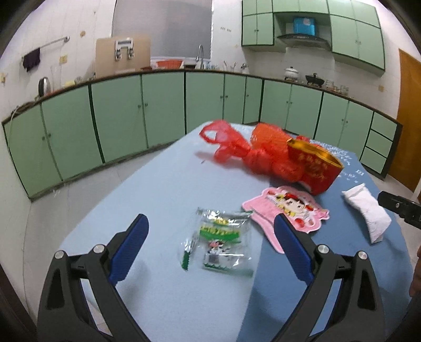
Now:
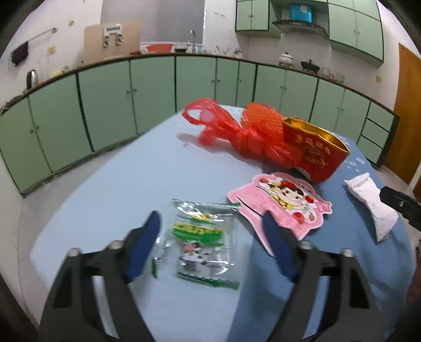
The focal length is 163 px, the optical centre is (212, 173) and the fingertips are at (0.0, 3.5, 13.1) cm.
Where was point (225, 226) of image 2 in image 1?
[241, 229]
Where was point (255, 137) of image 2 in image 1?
[264, 156]
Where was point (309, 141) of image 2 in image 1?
[310, 158]
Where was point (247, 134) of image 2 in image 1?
[257, 153]
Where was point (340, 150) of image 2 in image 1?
[335, 166]
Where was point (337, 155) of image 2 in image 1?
[333, 170]
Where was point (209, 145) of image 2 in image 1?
[224, 163]
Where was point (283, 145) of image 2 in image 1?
[287, 162]
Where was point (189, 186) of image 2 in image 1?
[208, 198]
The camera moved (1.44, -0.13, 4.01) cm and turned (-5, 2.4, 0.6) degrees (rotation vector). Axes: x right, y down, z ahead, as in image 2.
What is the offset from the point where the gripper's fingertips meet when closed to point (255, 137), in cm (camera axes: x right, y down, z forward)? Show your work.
Same point in image 1: (264, 156)
Lens distortion: small
With the camera's turn undone = (264, 156) rotated by (5, -2.4, -0.6) degrees = (257, 141)
Parallax in y = 141 − 137 = 4 px, too small to triangulate
Depth ≈ 22.4 cm
Right of the camera ≈ 6.2 cm
Down from the camera ≈ -5.1 cm
Offset = (right, down, depth) − fingertips = (6.2, -5.1, 22.4) − (0.0, 3.5, 13.1) = (6.2, -8.6, 9.3) cm
Would the fingertips close on that exact spot? no
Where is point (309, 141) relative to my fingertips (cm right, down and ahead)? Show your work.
Same point in image 1: (310, 158)
Lens distortion: too large to triangulate
Depth ≈ 17.1 cm
Right of the camera ≈ 11.9 cm
Down from the camera ≈ -3.9 cm
Offset = (right, down, depth) − fingertips = (11.9, -3.9, 17.1) − (0.0, 3.5, 13.1) = (11.9, -7.4, 4.0) cm
Would the fingertips close on that exact spot? no
